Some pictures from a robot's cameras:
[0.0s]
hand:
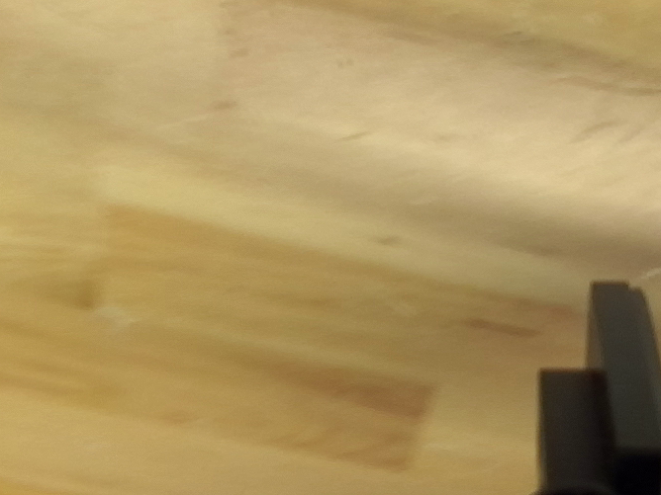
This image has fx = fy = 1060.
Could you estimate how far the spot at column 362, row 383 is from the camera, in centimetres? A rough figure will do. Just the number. 30
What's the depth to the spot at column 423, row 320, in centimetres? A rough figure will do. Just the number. 29
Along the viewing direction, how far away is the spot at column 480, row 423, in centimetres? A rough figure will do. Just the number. 30
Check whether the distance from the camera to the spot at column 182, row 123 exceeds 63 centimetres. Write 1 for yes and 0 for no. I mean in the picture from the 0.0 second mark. 0
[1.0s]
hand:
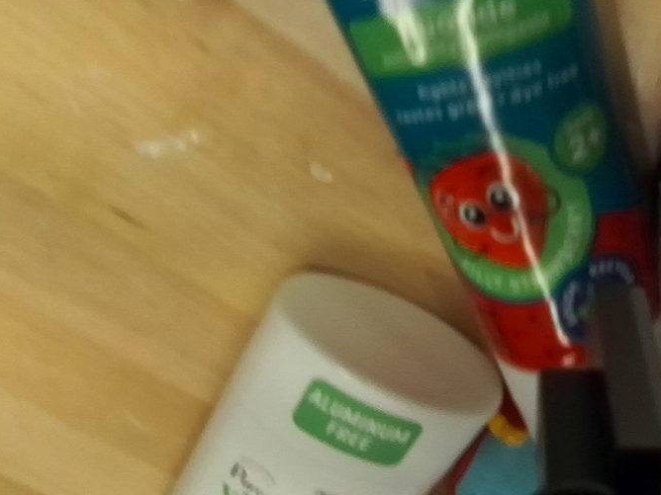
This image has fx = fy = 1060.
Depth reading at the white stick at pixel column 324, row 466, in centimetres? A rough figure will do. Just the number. 24
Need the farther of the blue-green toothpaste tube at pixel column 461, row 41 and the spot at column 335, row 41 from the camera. spot at column 335, row 41
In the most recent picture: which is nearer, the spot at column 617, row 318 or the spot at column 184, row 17 spot at column 617, row 318
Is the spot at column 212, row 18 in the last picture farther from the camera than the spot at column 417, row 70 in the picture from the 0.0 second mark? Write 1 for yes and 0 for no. 0
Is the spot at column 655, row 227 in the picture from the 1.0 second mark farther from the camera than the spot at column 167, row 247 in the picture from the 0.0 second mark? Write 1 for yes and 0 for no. 0
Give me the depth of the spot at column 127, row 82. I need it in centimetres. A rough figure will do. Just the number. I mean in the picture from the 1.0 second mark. 23
